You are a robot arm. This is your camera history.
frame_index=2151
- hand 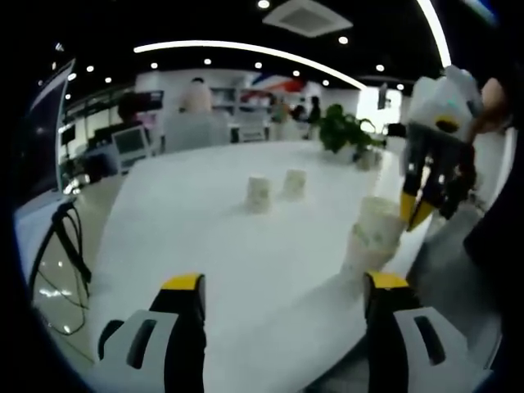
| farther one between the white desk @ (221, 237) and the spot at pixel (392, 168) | spot at pixel (392, 168) |
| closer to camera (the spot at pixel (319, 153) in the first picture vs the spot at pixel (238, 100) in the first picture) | spot at pixel (319, 153) in the first picture |
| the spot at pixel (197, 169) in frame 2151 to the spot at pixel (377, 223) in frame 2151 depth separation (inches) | 19.4 |
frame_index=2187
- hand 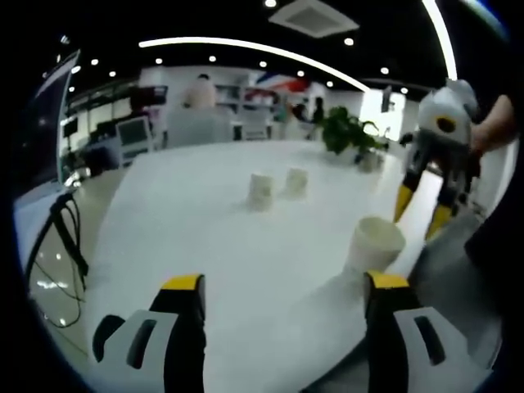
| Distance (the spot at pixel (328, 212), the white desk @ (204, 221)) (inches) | 11.7 |
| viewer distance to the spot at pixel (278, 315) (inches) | 7.5 |
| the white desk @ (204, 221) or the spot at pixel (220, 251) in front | spot at pixel (220, 251) |
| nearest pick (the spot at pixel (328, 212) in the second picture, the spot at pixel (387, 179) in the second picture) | spot at pixel (328, 212) in the second picture |
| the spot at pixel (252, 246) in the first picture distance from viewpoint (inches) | 12.2 |
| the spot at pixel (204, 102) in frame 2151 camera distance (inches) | 79.9 |
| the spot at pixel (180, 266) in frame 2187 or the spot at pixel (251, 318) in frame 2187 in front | spot at pixel (251, 318) in frame 2187 |
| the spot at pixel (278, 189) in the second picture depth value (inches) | 20.6 |
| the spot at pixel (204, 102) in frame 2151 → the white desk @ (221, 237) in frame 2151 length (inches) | 96.5 |
